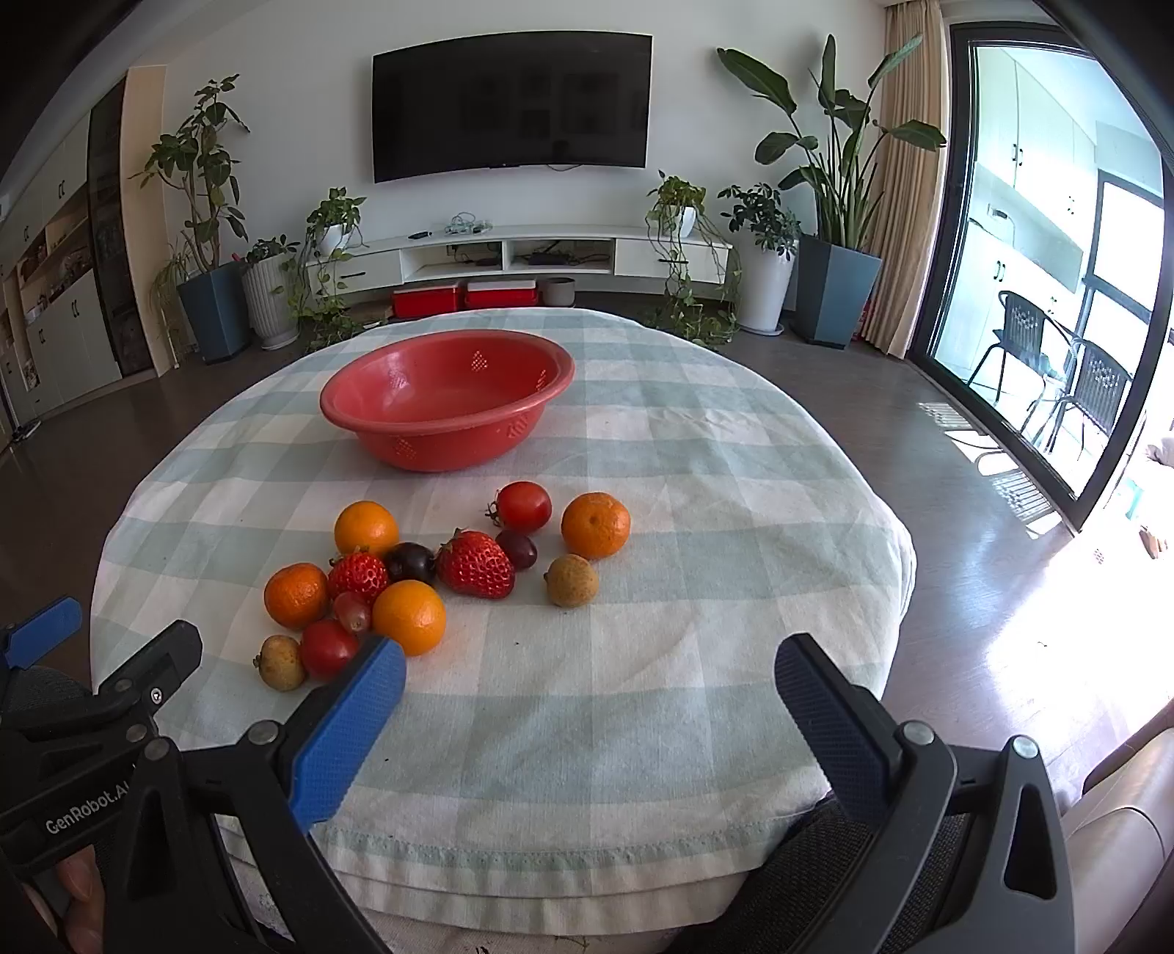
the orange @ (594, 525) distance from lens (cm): 24.2
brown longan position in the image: (571, 579)
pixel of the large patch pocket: Not in view.
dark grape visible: 1.
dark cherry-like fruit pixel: (409, 563)
